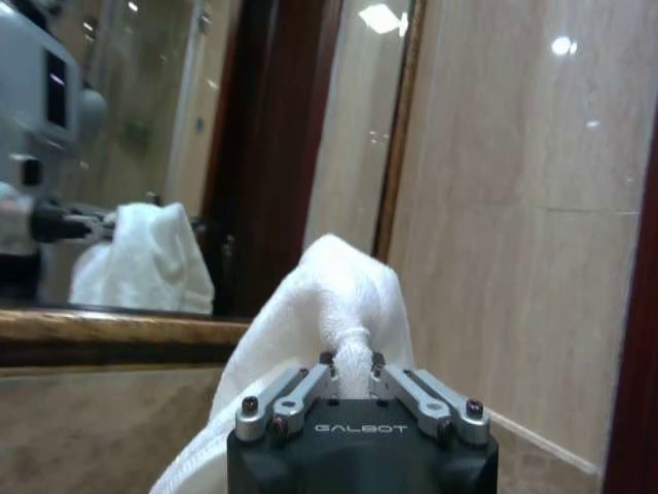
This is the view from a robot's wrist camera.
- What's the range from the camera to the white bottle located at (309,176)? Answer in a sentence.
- No white bottle in view, so I can't say.
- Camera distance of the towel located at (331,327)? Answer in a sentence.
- The depth of the towel located at (331,327) is 19.1 cm.
